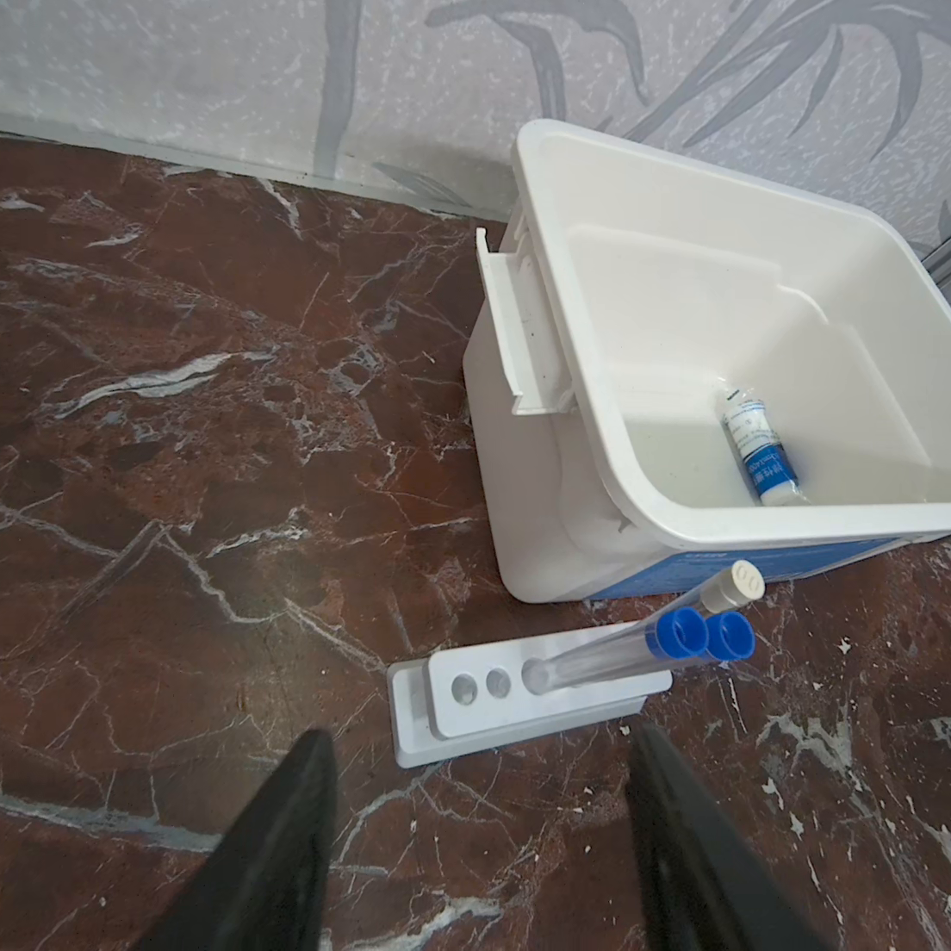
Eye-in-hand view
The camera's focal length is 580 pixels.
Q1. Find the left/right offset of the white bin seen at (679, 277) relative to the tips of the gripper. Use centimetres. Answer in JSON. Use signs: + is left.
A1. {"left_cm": -15.3}

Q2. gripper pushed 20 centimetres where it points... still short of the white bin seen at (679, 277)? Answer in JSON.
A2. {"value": true}

